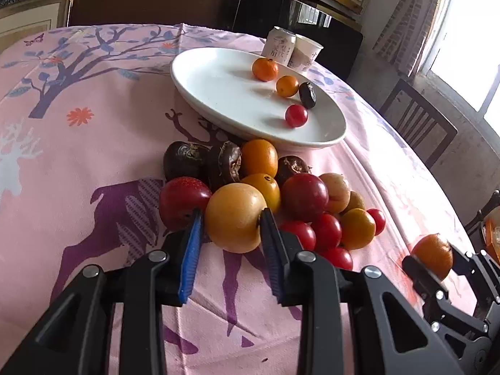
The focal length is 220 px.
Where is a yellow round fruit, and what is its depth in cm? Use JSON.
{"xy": [236, 217], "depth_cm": 11.3}
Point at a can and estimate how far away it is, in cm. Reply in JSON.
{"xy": [279, 45], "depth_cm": 42.3}
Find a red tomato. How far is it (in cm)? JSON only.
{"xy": [297, 116], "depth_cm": 26.3}
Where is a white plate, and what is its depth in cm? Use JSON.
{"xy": [220, 94], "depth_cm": 28.8}
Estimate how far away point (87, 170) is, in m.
0.16
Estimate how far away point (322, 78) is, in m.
0.50
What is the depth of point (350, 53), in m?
1.29
